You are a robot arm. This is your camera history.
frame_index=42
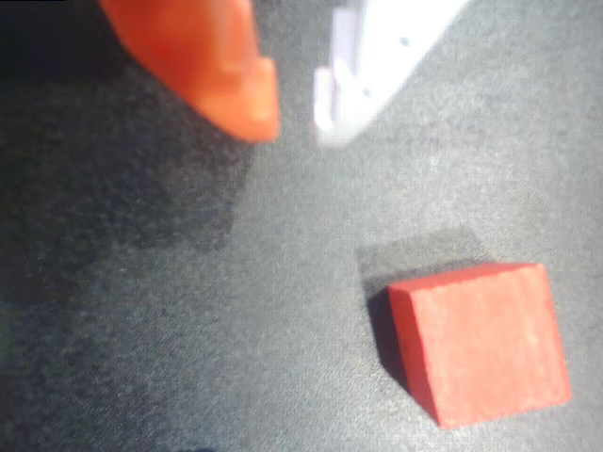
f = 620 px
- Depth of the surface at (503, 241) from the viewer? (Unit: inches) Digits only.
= 4
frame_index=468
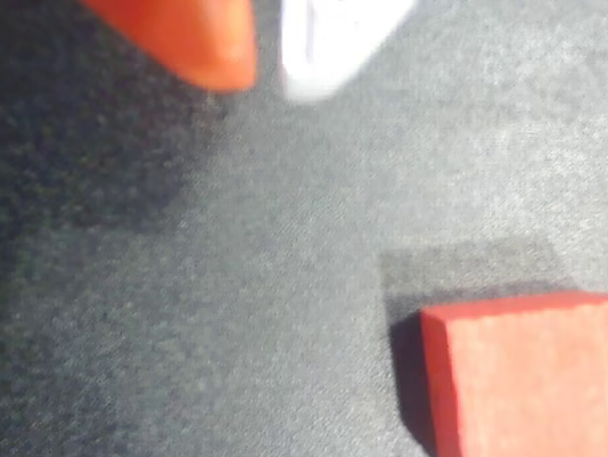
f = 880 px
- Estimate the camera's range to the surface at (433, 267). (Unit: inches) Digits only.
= 4
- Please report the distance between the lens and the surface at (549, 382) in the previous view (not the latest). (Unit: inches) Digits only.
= 3
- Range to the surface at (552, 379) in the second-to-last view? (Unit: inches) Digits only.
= 3
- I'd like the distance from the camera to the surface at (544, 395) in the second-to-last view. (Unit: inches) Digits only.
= 3
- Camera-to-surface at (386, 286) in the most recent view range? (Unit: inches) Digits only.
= 4
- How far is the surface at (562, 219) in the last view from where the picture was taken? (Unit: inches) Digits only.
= 4
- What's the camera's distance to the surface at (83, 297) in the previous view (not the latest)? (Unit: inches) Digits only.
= 4
